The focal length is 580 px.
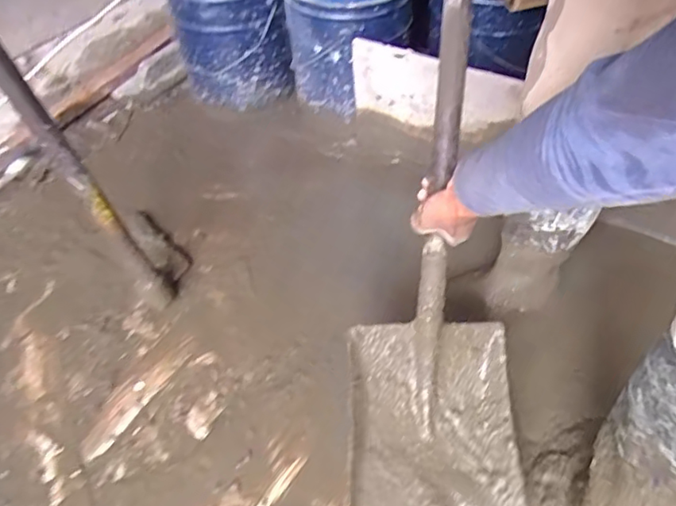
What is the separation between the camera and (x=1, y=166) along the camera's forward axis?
1.44 m

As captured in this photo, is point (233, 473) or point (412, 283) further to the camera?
point (412, 283)

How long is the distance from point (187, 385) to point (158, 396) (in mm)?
54

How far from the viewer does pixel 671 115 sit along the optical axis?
0.28 meters

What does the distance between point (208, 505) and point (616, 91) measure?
854 mm

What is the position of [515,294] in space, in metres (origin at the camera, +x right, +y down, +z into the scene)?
(0.322, 0.075, 1.045)

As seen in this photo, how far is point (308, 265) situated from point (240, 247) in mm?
159

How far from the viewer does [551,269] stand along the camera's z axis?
40.76 inches

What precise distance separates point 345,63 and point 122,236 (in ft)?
1.99

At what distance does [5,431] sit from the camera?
1.04 m

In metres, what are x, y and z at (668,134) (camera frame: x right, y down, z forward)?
(0.179, -0.064, 0.306)

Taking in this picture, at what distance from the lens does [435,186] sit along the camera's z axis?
0.77 metres

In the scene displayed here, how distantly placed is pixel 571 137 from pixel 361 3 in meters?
0.90

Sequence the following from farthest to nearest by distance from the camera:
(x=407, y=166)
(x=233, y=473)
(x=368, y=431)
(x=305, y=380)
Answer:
(x=407, y=166)
(x=305, y=380)
(x=233, y=473)
(x=368, y=431)

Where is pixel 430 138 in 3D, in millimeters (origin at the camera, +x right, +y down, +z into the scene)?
(217, -271, 1350)

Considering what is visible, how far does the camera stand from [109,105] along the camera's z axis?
164.7 centimetres

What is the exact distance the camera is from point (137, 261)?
1.08 m

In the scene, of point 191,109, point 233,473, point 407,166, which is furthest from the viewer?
point 191,109

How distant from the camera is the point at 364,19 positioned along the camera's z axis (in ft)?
3.94

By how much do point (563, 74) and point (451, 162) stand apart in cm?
18.0

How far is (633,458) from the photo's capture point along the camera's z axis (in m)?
0.68

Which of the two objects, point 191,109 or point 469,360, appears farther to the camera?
point 191,109

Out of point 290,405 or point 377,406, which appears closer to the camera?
point 377,406
